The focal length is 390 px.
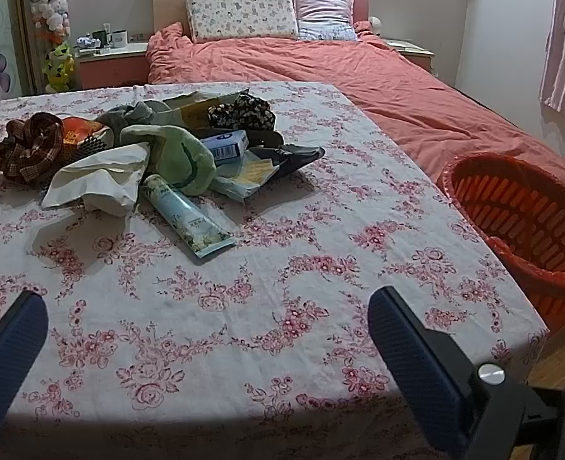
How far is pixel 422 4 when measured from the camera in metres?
2.57

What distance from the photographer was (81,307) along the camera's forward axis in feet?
0.81

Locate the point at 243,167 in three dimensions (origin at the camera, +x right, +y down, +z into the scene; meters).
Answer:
(-0.039, -0.061, 0.381)

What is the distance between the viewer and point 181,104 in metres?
0.44

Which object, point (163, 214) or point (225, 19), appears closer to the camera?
point (163, 214)

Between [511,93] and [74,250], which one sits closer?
[74,250]

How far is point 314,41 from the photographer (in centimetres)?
214.3

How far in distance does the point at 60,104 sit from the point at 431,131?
1111 millimetres

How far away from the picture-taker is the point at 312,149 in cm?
40.4

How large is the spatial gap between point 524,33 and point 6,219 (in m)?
3.22

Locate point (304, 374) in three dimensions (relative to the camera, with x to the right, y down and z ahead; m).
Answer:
(0.016, 0.090, 0.234)

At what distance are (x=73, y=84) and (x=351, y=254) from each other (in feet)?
7.55

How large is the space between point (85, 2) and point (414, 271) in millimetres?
2480

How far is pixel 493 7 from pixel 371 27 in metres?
1.18

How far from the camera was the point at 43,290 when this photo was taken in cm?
25.0

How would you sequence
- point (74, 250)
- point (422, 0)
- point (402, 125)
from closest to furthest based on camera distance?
1. point (74, 250)
2. point (402, 125)
3. point (422, 0)

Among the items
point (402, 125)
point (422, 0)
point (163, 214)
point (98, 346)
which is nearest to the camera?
point (98, 346)

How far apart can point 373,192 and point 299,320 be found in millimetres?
189

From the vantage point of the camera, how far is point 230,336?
0.25 meters

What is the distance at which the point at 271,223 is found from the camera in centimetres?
34.8

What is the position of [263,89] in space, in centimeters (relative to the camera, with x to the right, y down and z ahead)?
(-2.8, -23.6, 63.3)

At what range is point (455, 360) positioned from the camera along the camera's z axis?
87 mm

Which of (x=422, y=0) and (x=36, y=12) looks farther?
(x=422, y=0)
